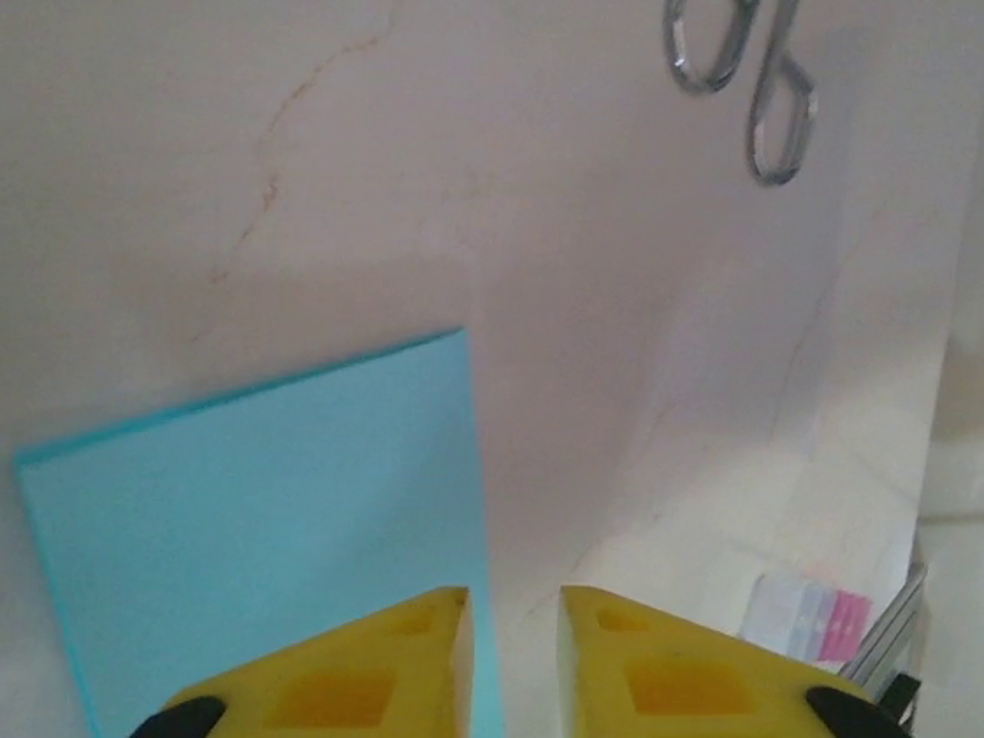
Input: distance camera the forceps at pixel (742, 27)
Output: Around 23.9 centimetres.
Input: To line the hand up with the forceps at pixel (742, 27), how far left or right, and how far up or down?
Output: That's 8.0 centimetres to the right and 7.4 centimetres up.
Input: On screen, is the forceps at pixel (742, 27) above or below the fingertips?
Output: In the picture, the forceps at pixel (742, 27) is above the fingertips.
